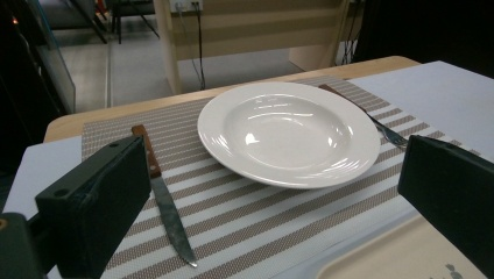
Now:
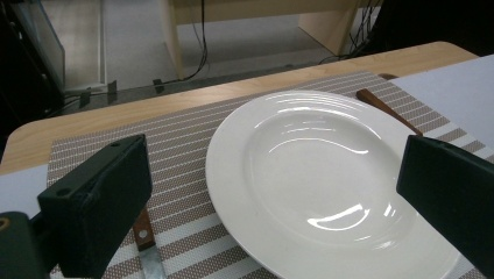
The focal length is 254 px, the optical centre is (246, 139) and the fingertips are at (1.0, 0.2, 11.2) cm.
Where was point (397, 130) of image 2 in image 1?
[341, 103]
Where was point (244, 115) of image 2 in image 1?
[224, 99]
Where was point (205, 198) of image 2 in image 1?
[200, 151]
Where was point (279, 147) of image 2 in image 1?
[251, 118]
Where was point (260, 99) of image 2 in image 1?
[235, 89]
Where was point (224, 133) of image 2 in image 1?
[209, 109]
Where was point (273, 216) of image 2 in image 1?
[248, 154]
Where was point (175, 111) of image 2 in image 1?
[175, 106]
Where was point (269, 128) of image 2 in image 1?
[243, 106]
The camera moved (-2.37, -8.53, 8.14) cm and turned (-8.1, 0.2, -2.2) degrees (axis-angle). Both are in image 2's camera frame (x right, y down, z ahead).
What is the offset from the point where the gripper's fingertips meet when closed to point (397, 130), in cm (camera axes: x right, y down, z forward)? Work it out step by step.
Match in image 1: (341, 103)
Lens distortion: small
With the camera's turn undone = (341, 103) rotated by (8.1, -0.2, 2.2) degrees = (345, 69)
Shift in y = 69 - 130 = -61 px
Pixels from centre = 69 - 139 = -70 px
Depth = (focal length * move down - pixels from centre * move ahead) / shift = (254 * (-8.53) - (-70) * 8.14) / (-61) = (-2166.62 - (-569.8)) / (-61) = -1596.82 / (-61) = 26.2 cm
Right of the camera = (x - centre x) * depth / focal length = (397 - 246) * 26.2 / 254 = 15.6 cm
Down from the camera = (y - centre y) * depth / focal length = (130 - 139) * 26.2 / 254 = -0.9 cm
From the fingertips = (right, down, depth) - fingertips = (15.6, -0.9, 26.2) - (1.0, 0.2, 11.2) = (14.6, -1.1, 15.0) cm
Between the fingers? no
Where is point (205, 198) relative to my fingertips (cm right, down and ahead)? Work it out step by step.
Match in image 1: (200, 151)
Lens distortion: small
With the camera's turn undone = (200, 151) rotated by (8.1, -0.2, 2.2) degrees = (199, 113)
Shift in y = 113 - 198 = -85 px
Pixels from centre = 113 - 139 = -26 px
Depth = (focal length * move down - pixels from centre * move ahead) / shift = (254 * (-8.53) - (-26) * 8.14) / (-85) = (-2166.62 - (-211.64)) / (-85) = -1954.98 / (-85) = 23.0 cm
Right of the camera = (x - centre x) * depth / focal length = (205 - 246) * 23.0 / 254 = -3.7 cm
Down from the camera = (y - centre y) * depth / focal length = (198 - 139) * 23.0 / 254 = 5.3 cm
From the fingertips = (right, down, depth) - fingertips = (-3.7, 5.3, 23.0) - (1.0, 0.2, 11.2) = (-4.7, 5.1, 11.8) cm
Between the fingers? no
